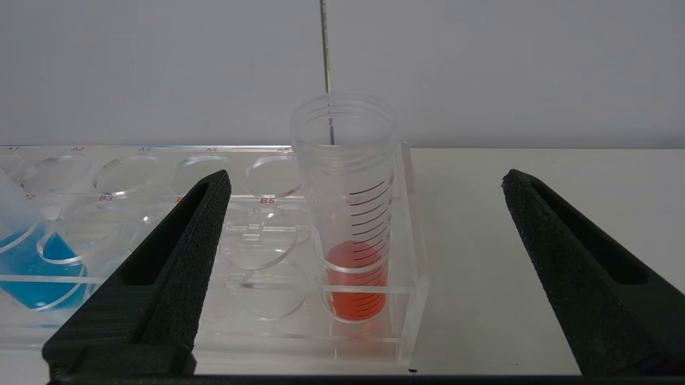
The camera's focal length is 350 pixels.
Prompt: camera to point <510, 94> distance pls
(Unit: inches)
Response: 10.6

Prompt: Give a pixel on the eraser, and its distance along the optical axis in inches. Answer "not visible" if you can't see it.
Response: not visible

Prompt: Give a pixel on the blue-filled tube, and its distance along the optical axis in inches. Answer "not visible" if you can't see it.
Response: <32, 267>, 6.1 inches

Prompt: What's the camera depth reading for point <244, 128>? (Unit: inches)
Response: 11.7

